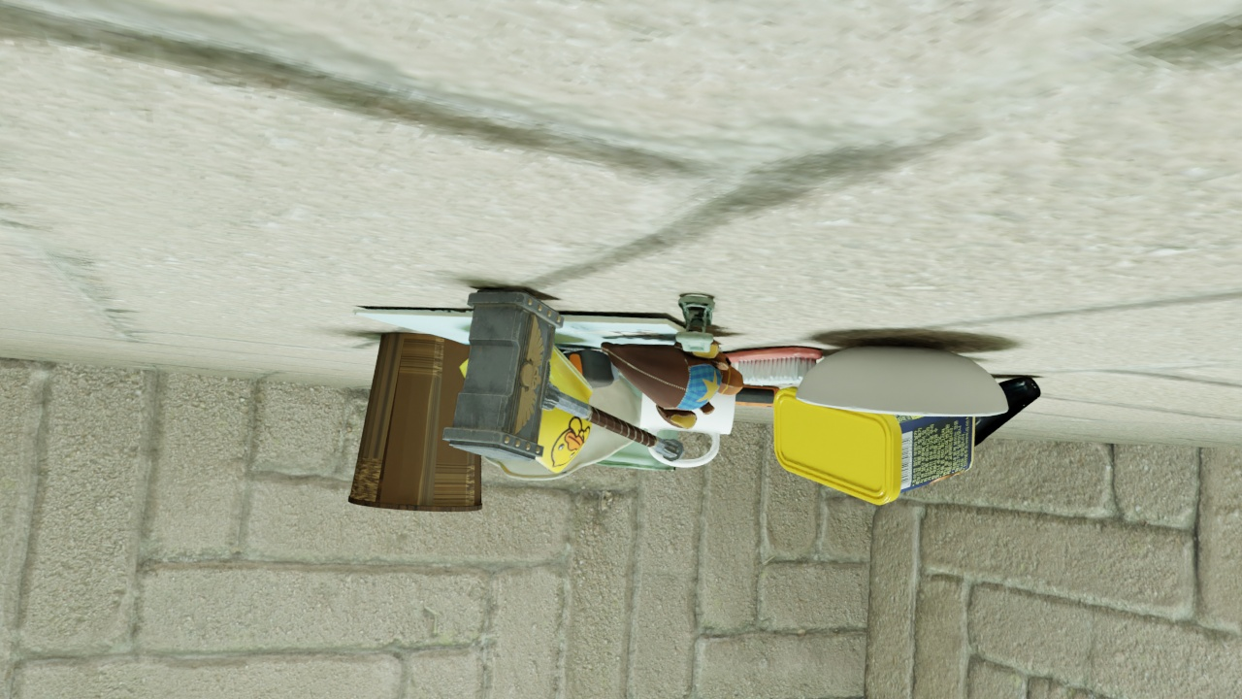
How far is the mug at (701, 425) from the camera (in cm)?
89.9
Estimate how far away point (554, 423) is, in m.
0.68
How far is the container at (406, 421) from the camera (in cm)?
90.1
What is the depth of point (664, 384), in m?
0.65
